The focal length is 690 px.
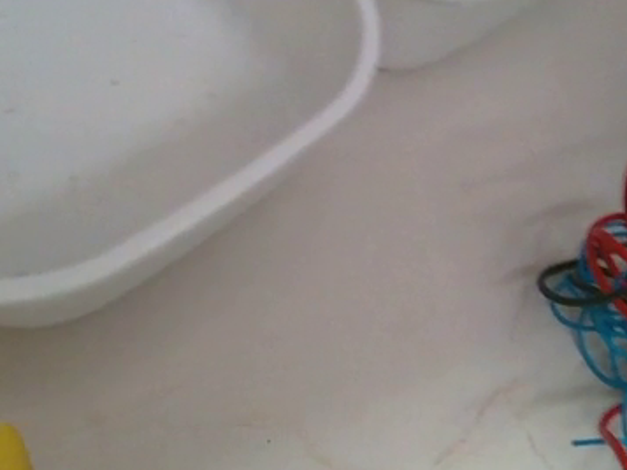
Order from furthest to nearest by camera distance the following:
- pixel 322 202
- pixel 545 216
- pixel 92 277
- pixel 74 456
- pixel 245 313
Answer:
pixel 545 216, pixel 322 202, pixel 245 313, pixel 74 456, pixel 92 277

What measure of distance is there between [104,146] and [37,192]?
0.027 meters

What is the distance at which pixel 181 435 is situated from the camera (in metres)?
0.214

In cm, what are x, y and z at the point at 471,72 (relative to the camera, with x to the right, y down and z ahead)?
(7.0, -7.2, 29.7)

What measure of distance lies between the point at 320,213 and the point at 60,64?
0.353ft

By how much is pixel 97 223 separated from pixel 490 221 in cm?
14.5

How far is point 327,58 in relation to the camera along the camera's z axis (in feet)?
0.758

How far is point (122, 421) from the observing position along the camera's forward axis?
211mm

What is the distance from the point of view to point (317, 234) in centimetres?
25.0

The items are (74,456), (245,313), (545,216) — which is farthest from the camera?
(545,216)

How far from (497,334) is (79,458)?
14.4 cm

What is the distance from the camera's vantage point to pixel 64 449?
20.5 cm

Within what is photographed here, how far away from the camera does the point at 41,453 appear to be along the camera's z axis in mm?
204

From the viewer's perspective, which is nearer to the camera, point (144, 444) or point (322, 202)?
point (144, 444)

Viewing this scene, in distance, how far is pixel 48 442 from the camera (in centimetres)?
20.5

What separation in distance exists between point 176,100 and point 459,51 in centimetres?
12.8

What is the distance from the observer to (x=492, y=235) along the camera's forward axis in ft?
0.874

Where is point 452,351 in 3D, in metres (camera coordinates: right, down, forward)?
(0.049, 0.041, 0.244)

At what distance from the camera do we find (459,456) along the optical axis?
0.230 m

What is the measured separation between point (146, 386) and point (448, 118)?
0.519 feet

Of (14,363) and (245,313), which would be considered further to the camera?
(245,313)

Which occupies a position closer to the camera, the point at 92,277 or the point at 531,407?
the point at 92,277

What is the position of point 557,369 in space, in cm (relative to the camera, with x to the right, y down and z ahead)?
(9.0, 4.9, 25.0)
